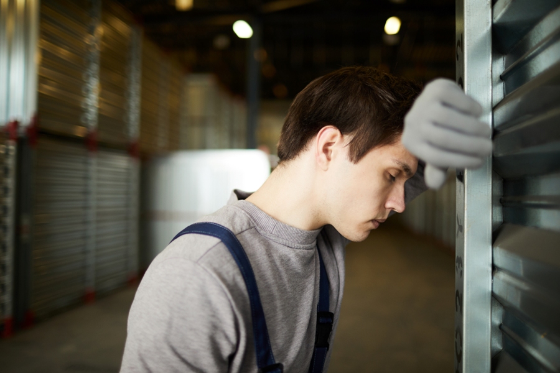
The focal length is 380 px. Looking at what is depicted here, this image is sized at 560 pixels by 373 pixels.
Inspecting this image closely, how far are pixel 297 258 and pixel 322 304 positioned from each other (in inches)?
10.4

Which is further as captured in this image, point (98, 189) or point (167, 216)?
point (167, 216)

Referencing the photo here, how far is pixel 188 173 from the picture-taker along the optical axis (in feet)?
22.3

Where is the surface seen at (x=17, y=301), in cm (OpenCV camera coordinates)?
(-302, 132, 436)

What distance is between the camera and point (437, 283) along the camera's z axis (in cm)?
724

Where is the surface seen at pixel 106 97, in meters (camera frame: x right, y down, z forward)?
(-2.61, -1.34, 5.71)

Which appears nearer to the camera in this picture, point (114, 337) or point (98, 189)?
point (114, 337)

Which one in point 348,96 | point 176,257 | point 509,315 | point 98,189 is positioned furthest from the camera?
point 98,189

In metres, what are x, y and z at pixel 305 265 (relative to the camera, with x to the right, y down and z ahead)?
(0.09, 0.30, 1.43)

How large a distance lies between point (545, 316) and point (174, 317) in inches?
34.6

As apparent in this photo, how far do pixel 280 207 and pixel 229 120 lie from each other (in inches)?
415

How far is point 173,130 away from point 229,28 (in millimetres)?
3573

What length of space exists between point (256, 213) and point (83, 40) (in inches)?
199

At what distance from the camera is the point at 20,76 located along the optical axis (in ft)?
14.3

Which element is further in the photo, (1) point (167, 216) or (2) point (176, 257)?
(1) point (167, 216)

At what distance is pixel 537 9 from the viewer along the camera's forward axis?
2.55ft

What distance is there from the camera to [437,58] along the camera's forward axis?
1277 centimetres

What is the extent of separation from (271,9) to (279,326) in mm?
7224

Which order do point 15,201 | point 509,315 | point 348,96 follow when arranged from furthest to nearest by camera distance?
point 15,201, point 348,96, point 509,315

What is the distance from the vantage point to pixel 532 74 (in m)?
0.80

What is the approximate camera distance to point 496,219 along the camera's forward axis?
0.92 meters

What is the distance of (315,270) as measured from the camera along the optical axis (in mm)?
1507

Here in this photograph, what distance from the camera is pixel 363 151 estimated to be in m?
1.34
